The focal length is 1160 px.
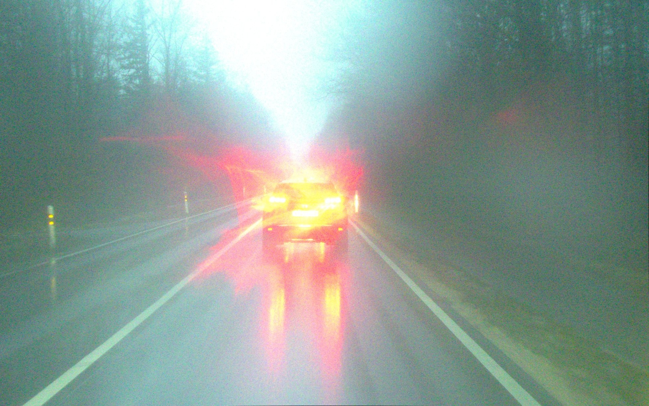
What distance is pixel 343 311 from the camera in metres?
22.5

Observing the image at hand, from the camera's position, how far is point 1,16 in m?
35.7

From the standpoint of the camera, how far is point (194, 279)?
58.0ft

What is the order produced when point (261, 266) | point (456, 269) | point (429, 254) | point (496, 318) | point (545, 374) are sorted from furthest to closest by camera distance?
point (429, 254) > point (261, 266) > point (456, 269) > point (496, 318) > point (545, 374)

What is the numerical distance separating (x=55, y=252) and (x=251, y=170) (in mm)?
7257

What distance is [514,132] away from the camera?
49680 millimetres

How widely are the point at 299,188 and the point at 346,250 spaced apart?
1.49 m

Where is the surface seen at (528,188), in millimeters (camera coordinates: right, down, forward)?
(8177, -411, 45877)

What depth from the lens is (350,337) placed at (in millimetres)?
22408

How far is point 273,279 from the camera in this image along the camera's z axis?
22.5 meters

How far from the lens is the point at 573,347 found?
1127 centimetres

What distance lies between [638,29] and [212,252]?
1317 centimetres

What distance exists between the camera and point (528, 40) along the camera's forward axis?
39.9 m

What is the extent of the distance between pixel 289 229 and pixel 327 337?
2213 millimetres

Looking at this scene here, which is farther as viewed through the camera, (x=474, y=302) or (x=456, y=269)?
(x=456, y=269)

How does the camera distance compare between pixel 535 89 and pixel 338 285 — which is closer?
pixel 338 285

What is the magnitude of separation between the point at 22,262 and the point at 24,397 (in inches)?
637

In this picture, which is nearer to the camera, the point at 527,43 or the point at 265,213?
the point at 265,213

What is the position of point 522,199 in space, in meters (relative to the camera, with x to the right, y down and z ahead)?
(7.90, 0.04, 45.63)

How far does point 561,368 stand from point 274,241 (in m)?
13.0

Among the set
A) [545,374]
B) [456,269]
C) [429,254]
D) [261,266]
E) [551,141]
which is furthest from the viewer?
[551,141]

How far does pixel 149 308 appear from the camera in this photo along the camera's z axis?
1295 centimetres

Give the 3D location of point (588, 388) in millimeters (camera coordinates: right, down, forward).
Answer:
(1970, 1393, 8565)
